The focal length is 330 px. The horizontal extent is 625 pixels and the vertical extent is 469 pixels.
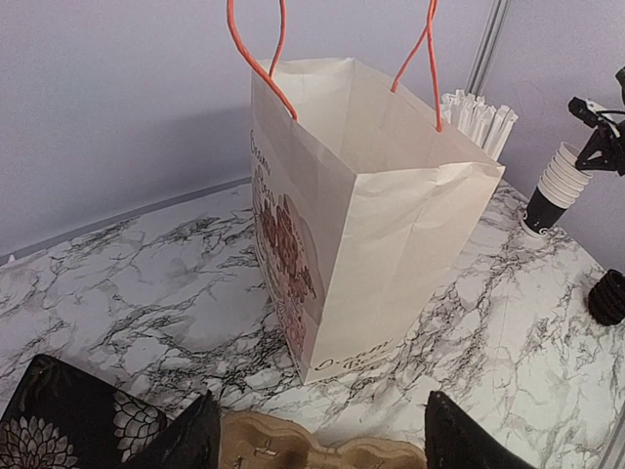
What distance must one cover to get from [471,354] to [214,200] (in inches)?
18.10

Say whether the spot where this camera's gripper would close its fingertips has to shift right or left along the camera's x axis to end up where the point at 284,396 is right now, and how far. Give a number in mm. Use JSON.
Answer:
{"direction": "left", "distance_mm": 38}

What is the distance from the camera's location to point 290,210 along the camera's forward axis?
25.1 centimetres

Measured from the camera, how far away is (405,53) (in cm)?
60.4

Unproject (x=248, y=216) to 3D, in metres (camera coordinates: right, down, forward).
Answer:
(-0.112, -0.040, 0.517)

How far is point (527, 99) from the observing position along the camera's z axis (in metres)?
0.673

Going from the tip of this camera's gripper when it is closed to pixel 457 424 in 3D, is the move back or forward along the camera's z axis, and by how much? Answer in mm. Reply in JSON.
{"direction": "back", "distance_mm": 23}

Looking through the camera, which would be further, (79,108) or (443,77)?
(443,77)

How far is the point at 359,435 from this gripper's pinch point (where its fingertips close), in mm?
265

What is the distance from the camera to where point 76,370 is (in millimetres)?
278

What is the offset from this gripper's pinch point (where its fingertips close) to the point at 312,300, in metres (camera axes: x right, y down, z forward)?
(-0.006, -0.009, 0.153)

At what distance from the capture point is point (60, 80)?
12.24 inches

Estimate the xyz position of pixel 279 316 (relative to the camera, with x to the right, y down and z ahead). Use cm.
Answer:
(-4.5, 8.7, 37.6)

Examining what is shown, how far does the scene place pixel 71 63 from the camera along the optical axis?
0.308m

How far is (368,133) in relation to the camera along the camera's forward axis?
1.048 ft

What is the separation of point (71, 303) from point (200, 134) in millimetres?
327

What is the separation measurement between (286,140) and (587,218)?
0.800 m

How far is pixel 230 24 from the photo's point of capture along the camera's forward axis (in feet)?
0.456

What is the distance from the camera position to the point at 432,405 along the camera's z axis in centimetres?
8.7

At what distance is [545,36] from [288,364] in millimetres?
888

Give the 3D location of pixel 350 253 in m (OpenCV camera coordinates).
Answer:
(0.018, 0.007, 0.191)

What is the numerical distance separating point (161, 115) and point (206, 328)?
1.046 ft

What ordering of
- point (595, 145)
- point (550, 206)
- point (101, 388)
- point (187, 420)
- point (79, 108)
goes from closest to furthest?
point (187, 420) → point (101, 388) → point (79, 108) → point (595, 145) → point (550, 206)

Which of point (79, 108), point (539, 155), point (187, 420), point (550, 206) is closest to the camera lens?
point (187, 420)

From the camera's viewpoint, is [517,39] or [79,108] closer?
[79,108]

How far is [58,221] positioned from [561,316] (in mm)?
866

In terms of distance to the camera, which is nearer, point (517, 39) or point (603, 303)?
point (603, 303)
